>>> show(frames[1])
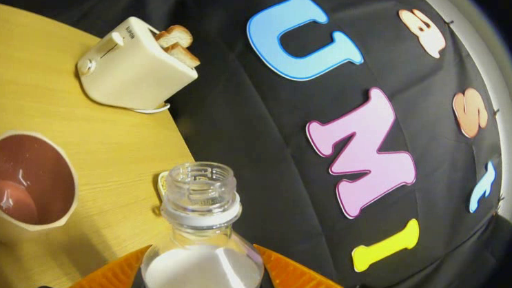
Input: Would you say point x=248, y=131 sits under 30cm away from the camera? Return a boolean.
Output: False
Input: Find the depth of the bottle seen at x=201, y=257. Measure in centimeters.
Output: The bottle seen at x=201, y=257 appears at a camera distance of 8.7cm.
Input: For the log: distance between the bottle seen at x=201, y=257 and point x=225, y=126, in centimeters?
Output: Taking depth into account, the bottle seen at x=201, y=257 and point x=225, y=126 are 56.7cm apart.
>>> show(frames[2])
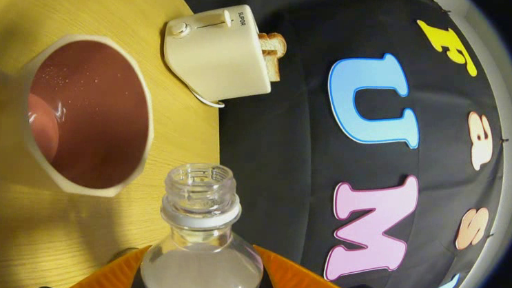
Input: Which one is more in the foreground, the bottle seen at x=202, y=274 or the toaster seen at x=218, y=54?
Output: Between the bottle seen at x=202, y=274 and the toaster seen at x=218, y=54, the lens is nearest to the bottle.
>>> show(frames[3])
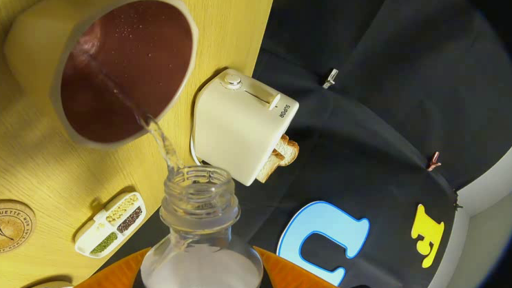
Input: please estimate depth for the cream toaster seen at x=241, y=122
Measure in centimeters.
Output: Relative to the camera, the cream toaster seen at x=241, y=122 sits at a depth of 34.6cm.
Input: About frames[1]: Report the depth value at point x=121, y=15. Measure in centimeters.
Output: Point x=121, y=15 is at a depth of 68.1cm.
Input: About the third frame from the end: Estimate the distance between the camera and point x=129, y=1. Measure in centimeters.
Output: Point x=129, y=1 lies at roughly 65.2cm from the camera.
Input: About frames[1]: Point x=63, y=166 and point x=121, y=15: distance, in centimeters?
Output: The vector from point x=63, y=166 to point x=121, y=15 has a length of 95.4cm.
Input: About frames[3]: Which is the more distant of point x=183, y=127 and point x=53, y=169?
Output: As for point x=183, y=127 and point x=53, y=169, the farther away is point x=183, y=127.
